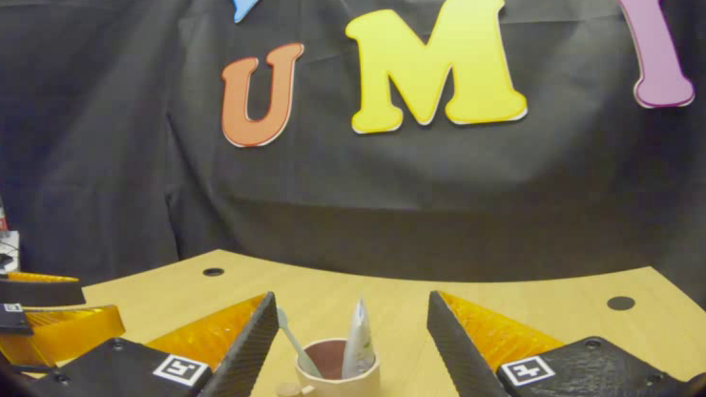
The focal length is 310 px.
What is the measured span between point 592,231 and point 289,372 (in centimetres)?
54.2

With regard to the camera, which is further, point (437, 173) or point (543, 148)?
point (437, 173)

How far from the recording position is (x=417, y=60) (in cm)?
54.2

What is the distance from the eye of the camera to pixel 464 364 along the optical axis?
0.310ft

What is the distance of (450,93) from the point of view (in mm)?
517

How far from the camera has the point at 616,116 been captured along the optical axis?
349mm

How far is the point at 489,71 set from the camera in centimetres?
47.0

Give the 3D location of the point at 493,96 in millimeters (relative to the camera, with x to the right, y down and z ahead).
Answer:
(254, -200, 475)

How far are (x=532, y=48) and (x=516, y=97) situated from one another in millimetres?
118

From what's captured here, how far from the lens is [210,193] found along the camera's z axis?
88.3 centimetres

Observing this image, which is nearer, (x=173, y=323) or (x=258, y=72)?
(x=173, y=323)

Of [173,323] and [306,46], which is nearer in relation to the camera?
[173,323]

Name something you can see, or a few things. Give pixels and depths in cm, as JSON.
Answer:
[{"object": "cup", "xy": [342, 387], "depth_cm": 23.1}]

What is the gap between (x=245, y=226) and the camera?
80.0 cm

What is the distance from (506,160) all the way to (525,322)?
1.012 feet

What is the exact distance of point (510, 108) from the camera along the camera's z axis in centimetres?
46.1

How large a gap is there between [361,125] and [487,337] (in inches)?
22.41

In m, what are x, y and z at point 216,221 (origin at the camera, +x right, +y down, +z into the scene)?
(-0.431, 0.093, 0.893)
